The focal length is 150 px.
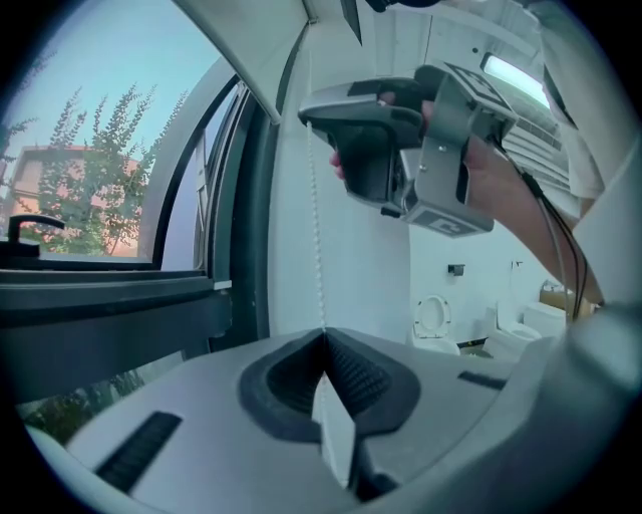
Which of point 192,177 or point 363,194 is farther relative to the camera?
point 192,177

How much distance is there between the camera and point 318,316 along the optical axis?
231 mm

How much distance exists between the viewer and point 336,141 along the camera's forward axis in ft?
0.41

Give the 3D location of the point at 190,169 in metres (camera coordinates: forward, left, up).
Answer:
(0.259, 0.306, 0.205)

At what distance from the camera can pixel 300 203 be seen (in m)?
0.24

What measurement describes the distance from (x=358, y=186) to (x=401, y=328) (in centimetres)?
20.7

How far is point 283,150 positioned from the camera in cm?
26.0

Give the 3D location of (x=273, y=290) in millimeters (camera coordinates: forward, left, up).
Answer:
(250, 81, -59)

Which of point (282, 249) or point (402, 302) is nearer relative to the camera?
point (402, 302)

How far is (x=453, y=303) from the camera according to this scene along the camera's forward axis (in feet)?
4.35

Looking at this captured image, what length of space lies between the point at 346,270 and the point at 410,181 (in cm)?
15.5

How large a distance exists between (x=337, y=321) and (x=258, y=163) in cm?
29.8

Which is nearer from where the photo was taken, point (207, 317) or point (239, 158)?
point (207, 317)

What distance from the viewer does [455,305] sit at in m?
1.33

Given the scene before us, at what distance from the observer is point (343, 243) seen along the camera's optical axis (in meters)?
0.22

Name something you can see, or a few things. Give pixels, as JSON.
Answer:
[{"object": "black cable", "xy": [534, 187]}]

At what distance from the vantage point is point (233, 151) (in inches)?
7.86

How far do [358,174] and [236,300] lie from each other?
9.84 inches
